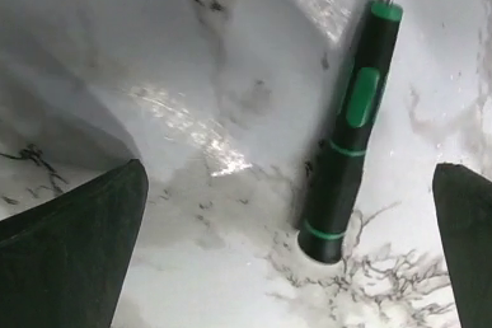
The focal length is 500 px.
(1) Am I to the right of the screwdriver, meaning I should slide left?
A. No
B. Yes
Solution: A. No
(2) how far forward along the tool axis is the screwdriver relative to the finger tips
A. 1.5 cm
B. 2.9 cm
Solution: A. 1.5 cm
